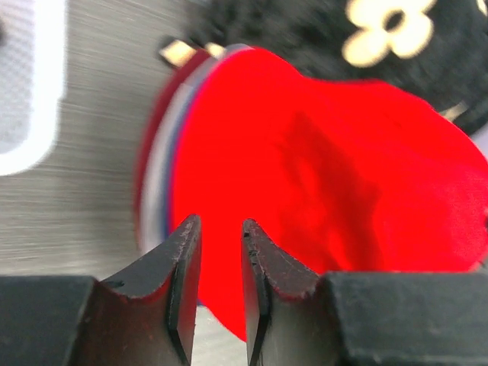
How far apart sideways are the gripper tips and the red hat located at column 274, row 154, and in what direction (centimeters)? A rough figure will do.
3 right

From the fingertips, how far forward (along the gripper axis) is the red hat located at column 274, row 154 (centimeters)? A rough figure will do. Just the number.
7

